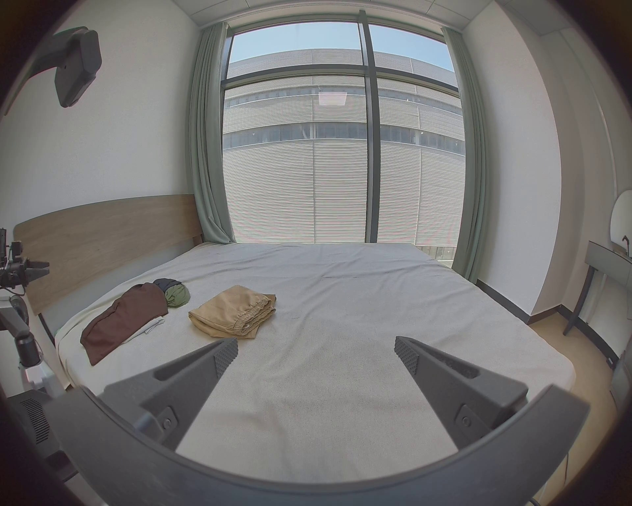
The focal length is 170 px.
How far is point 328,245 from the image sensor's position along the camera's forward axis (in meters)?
1.373

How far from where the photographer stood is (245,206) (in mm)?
1501

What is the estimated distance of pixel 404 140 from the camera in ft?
4.121

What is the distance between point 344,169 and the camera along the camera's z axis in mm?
1439

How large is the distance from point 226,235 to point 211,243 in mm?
163

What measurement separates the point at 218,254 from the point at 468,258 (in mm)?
2212

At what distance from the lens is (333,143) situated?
1.369 m

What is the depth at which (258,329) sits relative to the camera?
48.0cm

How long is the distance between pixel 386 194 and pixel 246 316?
1434mm

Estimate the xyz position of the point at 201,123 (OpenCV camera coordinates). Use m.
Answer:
(-1.011, -1.154, 1.100)

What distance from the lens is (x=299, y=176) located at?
1455 millimetres

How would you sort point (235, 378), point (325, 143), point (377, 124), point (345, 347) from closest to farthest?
1. point (235, 378)
2. point (345, 347)
3. point (377, 124)
4. point (325, 143)

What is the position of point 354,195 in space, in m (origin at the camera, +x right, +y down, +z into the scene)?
(0.356, -0.530, 1.506)

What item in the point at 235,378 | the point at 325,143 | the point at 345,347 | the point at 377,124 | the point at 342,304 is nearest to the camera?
the point at 235,378

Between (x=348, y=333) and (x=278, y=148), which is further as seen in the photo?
(x=278, y=148)

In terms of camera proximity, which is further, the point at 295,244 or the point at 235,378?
the point at 295,244

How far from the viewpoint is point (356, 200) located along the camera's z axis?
1.518 meters

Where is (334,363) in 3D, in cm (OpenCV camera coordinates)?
(4.6, 26.2, 36.2)

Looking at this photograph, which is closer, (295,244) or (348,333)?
(348,333)

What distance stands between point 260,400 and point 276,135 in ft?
5.758

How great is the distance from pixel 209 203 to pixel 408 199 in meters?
1.794

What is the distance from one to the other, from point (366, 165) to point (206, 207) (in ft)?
4.910

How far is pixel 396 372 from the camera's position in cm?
32.0
